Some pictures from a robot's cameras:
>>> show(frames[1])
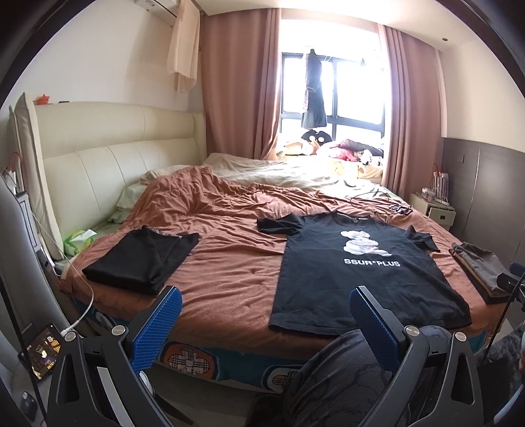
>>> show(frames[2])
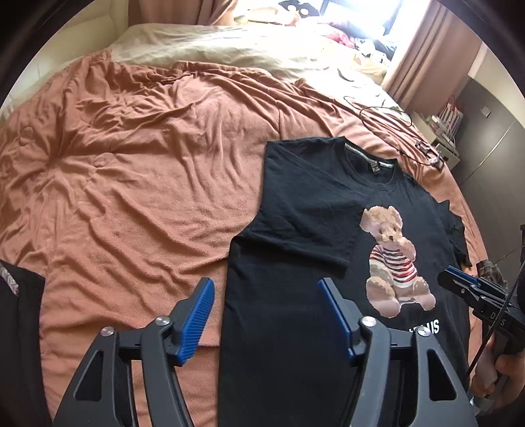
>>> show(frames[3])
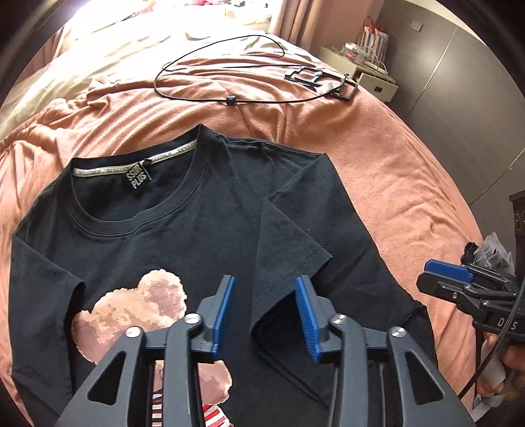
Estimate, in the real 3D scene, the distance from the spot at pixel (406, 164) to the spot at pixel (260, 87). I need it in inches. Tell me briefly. Roughly 12.1 in in a straight line.
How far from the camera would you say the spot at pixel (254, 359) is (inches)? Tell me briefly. Maybe 5.9 in.
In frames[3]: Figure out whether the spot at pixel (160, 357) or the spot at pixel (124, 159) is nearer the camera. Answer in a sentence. That's the spot at pixel (160, 357).
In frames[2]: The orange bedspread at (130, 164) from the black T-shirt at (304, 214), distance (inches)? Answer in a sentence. That's roughly 14.0 in.
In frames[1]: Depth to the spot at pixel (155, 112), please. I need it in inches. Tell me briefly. Depth: 47.8 in.
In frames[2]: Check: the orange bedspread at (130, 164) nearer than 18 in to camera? yes
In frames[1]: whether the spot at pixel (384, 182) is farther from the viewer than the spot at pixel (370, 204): yes
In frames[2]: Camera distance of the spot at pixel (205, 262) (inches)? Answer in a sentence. I'd estimate 10.4 in.
